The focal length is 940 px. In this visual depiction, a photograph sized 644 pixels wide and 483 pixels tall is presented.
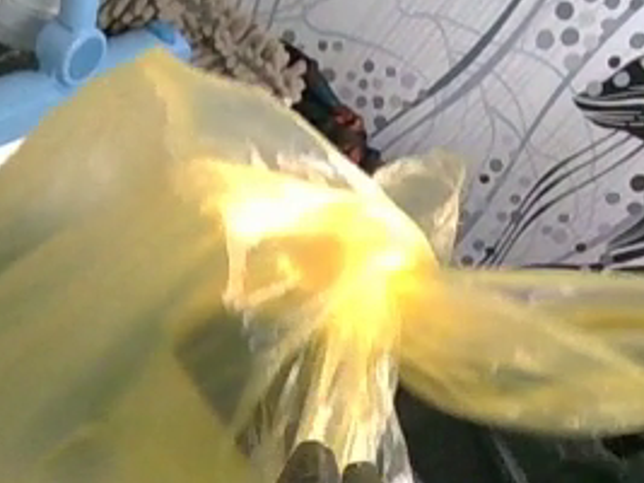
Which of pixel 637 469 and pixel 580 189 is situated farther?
pixel 580 189

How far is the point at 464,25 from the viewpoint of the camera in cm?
80.9

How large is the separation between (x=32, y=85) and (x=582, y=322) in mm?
516

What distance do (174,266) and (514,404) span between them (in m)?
0.061

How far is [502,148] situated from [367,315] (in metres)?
0.705

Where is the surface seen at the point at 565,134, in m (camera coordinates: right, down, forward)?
(0.206, -0.089, 0.806)

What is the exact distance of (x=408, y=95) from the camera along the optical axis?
86.3 cm

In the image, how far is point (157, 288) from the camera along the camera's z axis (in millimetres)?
156

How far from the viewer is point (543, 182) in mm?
835

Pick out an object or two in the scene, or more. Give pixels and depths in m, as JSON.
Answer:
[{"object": "bag", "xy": [37, 406], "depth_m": 0.165}]

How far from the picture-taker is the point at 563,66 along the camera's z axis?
78.3 cm

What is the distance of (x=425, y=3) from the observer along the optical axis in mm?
818

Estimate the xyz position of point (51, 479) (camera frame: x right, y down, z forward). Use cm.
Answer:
(-4.8, 4.2, 16.4)

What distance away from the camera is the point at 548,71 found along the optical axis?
0.791 m

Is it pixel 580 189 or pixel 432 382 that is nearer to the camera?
pixel 432 382

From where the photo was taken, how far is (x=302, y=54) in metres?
0.842

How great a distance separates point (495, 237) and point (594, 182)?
0.363 feet

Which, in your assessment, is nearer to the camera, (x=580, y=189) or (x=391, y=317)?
(x=391, y=317)
